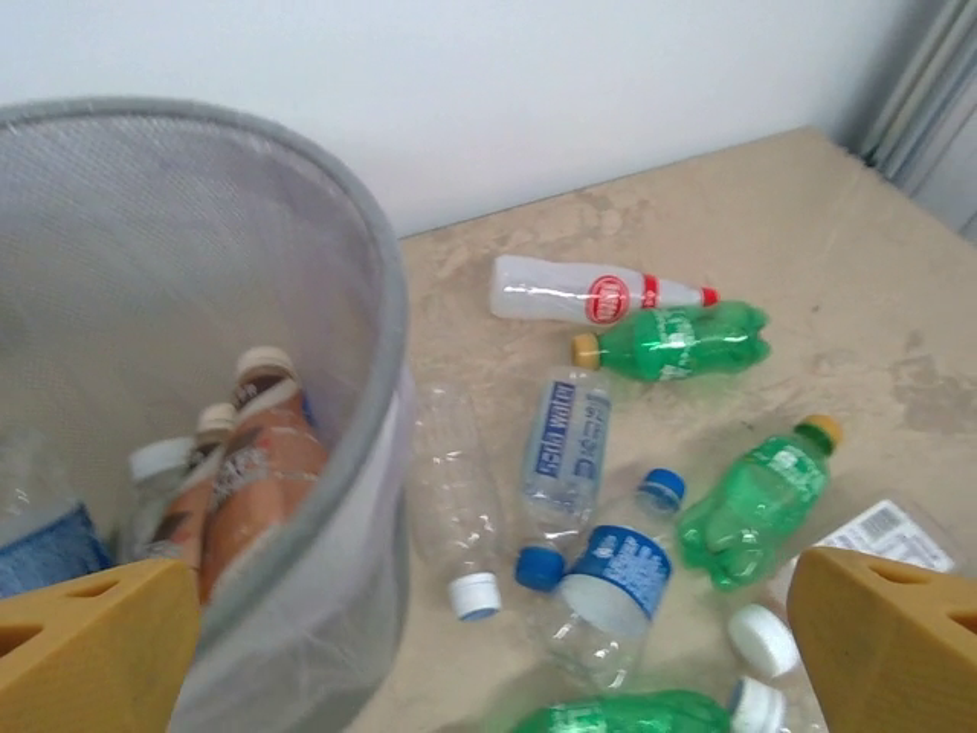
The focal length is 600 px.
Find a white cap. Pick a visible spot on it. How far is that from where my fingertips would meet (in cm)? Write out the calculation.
Where the fingertips would meet: at (487, 579), depth ≈ 9.4 cm
White cap: at (475, 594), depth ≈ 36.3 cm
Ahead = object depth - fingertip depth = 36.3 - 9.4 = 26.9 cm
Right of the fingertips ≈ -0.5 cm
Down from the fingertips ≈ 10.7 cm
Distance = √(ahead² + right² + down²) = √(26.9² + (-0.5)² + 10.7²) = 29.0 cm
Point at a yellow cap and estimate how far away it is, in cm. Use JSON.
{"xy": [585, 351], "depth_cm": 48.0}
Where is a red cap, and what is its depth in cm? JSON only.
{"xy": [709, 297], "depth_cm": 53.4}
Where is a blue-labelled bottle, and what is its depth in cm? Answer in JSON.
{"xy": [48, 553], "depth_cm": 27.9}
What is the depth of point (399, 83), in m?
0.511
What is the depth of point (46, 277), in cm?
29.3
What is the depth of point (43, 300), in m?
0.298
